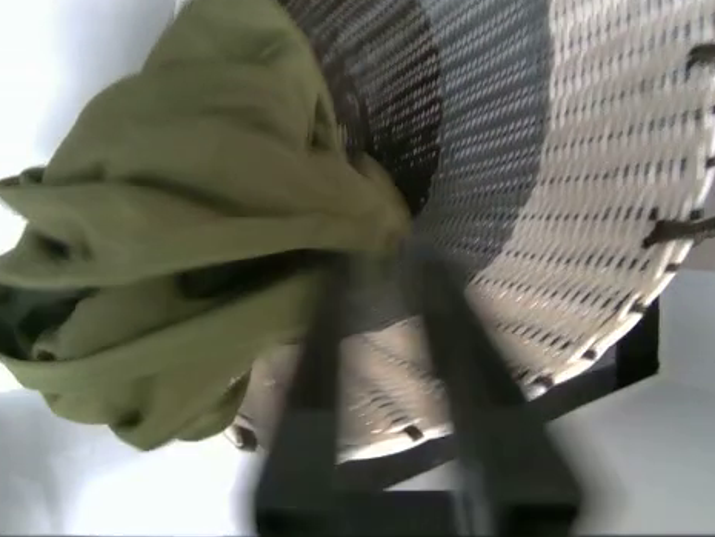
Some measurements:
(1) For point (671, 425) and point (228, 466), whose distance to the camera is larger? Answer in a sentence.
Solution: The farther one is point (671, 425).
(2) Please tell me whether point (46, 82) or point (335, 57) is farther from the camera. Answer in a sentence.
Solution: My answer is point (335, 57).
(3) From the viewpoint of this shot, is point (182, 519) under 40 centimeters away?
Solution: no
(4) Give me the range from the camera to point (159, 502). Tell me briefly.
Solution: 61 centimeters, roughly.
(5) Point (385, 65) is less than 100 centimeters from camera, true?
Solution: yes
